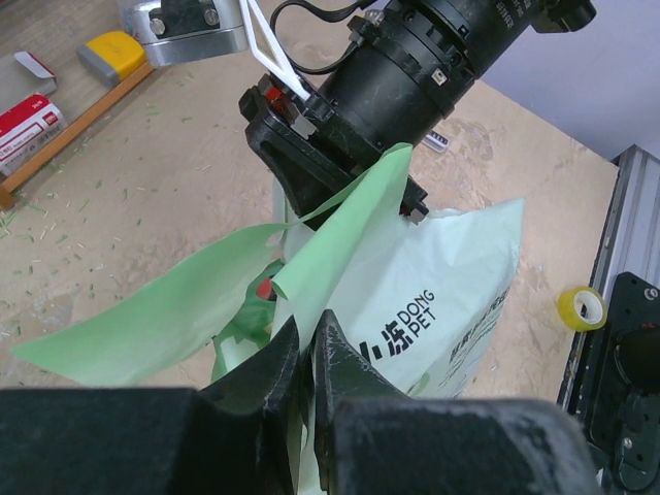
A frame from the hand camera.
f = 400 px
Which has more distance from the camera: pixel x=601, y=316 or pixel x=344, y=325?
Pixel x=601, y=316
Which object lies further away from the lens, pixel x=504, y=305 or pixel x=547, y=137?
Pixel x=547, y=137
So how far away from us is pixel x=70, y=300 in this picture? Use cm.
32.9 centimeters
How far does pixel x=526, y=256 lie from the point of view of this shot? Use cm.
44.9 centimeters
